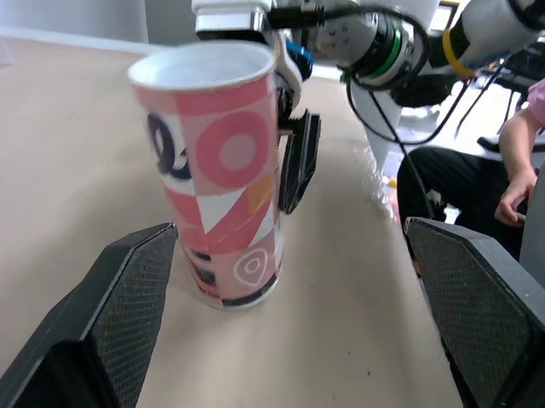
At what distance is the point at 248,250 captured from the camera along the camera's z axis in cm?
19.0

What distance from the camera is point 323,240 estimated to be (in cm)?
28.2

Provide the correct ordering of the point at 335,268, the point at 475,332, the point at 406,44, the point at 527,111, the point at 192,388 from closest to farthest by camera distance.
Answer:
the point at 475,332 < the point at 192,388 < the point at 335,268 < the point at 406,44 < the point at 527,111

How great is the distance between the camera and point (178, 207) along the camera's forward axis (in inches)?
6.75

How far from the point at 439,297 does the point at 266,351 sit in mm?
139

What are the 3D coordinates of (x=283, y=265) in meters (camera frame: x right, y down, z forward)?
(0.008, 0.047, 0.254)

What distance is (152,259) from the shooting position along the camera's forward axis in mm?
83

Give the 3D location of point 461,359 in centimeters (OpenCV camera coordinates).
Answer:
(4.2, 3.5, 7.4)

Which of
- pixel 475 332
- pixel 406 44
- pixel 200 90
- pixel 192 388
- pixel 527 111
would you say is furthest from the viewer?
pixel 527 111

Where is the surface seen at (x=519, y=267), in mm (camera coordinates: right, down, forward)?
(50, 13, 68)

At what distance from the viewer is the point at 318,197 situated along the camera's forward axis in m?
0.332

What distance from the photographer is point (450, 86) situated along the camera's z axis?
1.197ft

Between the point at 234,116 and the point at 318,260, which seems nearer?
the point at 234,116

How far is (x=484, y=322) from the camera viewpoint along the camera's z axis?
0.068 metres

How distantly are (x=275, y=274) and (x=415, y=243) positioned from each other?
14.6 cm

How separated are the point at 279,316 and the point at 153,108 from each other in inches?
5.86

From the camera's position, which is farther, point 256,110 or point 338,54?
point 338,54

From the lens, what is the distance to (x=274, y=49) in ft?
0.711

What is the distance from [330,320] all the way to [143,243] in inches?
6.66

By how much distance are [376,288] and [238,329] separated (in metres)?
0.106

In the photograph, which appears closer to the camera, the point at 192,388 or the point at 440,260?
the point at 440,260

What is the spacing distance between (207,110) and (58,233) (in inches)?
7.63

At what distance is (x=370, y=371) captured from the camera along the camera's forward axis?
0.194m
